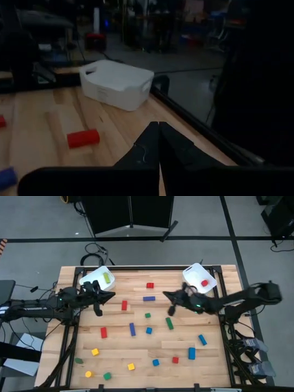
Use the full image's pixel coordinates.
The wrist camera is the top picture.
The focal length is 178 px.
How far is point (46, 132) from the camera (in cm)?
37.4
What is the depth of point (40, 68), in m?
0.614
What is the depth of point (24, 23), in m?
0.735
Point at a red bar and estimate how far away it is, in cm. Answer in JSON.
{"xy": [83, 138], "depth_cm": 35.0}
